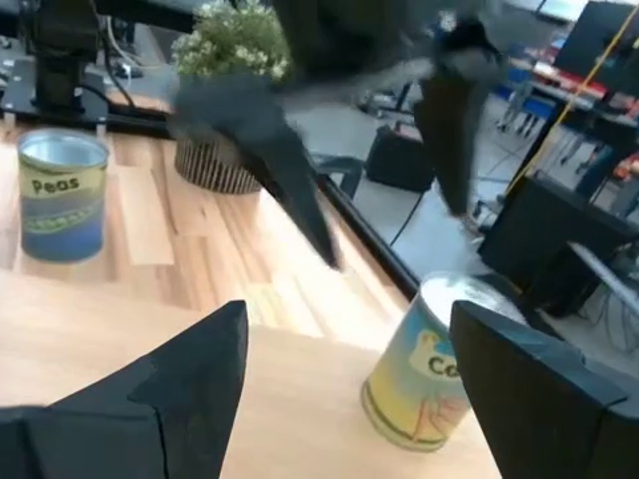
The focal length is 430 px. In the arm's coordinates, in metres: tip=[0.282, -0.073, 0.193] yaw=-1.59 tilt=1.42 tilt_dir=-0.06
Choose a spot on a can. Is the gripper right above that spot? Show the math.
Can: pixel (61, 153)
Where the gripper would land: below the picture
Offset right in the picture ≈ -0.202 m
Offset up in the picture ≈ 0.262 m
Picture right, in the arm's axes = (cos(yaw), sin(yaw)) = (cos(-1.59), sin(-1.59)) = (-0.019, -1.000)
Picture up, in the arm's axes = (-sin(yaw), cos(yaw)) = (1.000, -0.019)
Move = offset right × picture right + offset up × picture up = -0.202 × (-0.019, -1.000) + 0.262 × (1.000, -0.019) = (0.266, 0.197) m
New position = tip + move = (0.282, -0.073) + (0.266, 0.197) = (0.548, 0.124) m
Length of the move = √(0.266² + 0.197²) = 0.331 m
Lined up (within 0.02 m)? 0.331 ≥ 0.02, so no
